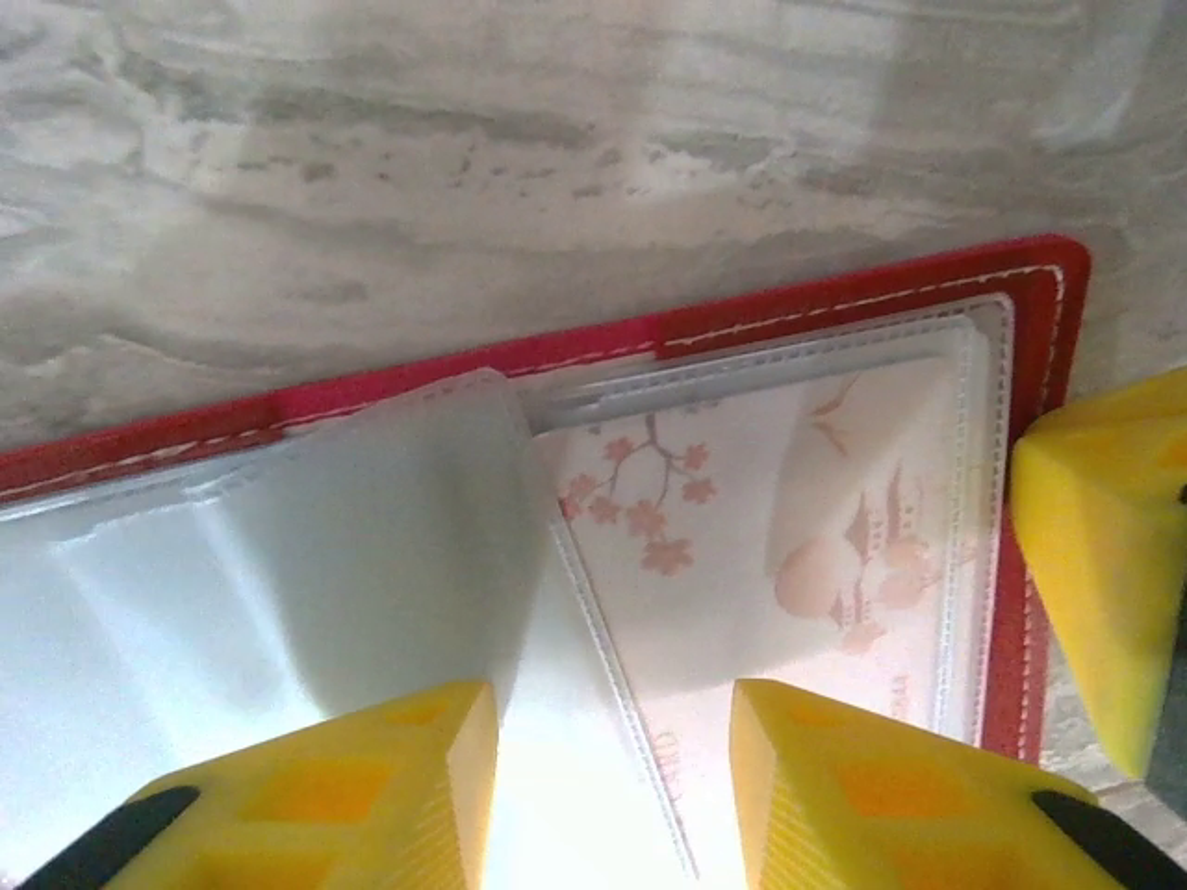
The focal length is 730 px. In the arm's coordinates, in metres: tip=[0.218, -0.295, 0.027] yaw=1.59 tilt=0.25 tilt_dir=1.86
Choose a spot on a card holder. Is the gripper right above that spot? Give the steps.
Card holder: pixel (551, 542)
Spot straight below the gripper: (603, 691)
Offset right in the image ≈ -0.006 m
Offset up in the image ≈ 0.023 m
Image right, in the arm's axes = (cos(yaw), sin(yaw)) = (cos(1.59), sin(1.59)) = (-0.019, 1.000)
Image up, in the arm's axes = (-sin(yaw), cos(yaw)) = (-1.000, -0.019)
Move = offset right × image right + offset up × image up = -0.006 × (-0.019, 1.000) + 0.023 × (-1.000, -0.019) = (-0.023, -0.006) m
New position = tip + move = (0.218, -0.295) + (-0.023, -0.006) = (0.195, -0.301) m
Length of the move = √((-0.023)² + (-0.006)²) = 0.024 m
Lined up (within 0.02 m)? 0.024 ≥ 0.02, so no
